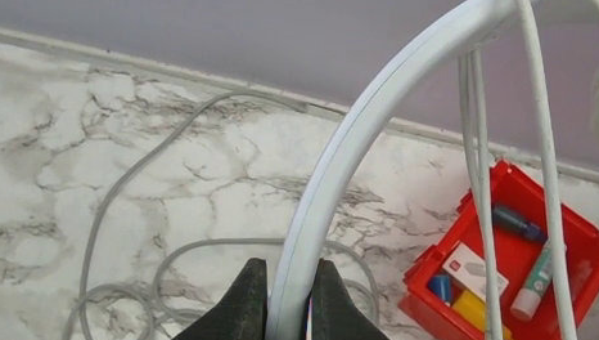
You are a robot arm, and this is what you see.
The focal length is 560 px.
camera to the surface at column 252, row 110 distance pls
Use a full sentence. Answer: The depth of the surface at column 252, row 110 is 54.4 cm.
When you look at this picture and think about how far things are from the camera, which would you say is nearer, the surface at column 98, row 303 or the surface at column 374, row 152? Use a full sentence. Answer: Out of the surface at column 98, row 303 and the surface at column 374, row 152, closest to the camera is the surface at column 98, row 303.
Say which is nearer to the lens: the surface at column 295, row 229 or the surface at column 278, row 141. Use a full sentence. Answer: Of the surface at column 278, row 141 and the surface at column 295, row 229, the one nearer the lens is the surface at column 295, row 229.
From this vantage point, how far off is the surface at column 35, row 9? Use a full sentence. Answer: Seen from the camera, the surface at column 35, row 9 lies at a depth of 52.9 cm.
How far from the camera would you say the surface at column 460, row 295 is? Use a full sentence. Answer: The surface at column 460, row 295 lies at roughly 46.7 cm from the camera.
